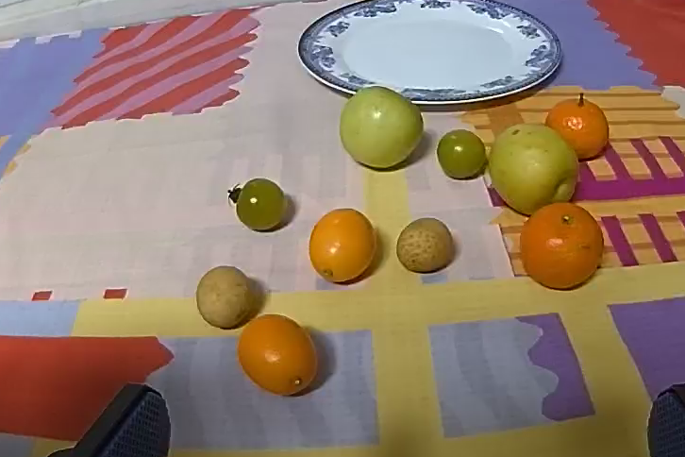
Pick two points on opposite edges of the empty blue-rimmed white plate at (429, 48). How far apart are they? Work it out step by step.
Physical size ≈ 22.0 cm
Edges: (298, 49), (560, 49)
Size in the image = 560 - 298 = 262 px
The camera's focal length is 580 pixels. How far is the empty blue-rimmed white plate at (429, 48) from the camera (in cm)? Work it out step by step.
Distance = focal length * physical size / size in the image = 580 * 22.0 / 262 = 48.7 cm
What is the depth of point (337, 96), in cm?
43.0
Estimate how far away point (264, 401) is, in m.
0.235
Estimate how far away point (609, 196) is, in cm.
33.6
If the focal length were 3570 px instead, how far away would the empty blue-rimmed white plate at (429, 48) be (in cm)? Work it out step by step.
Distance = focal length * physical size / size in the image = 3570 * 22.0 / 262 = 299.8 cm
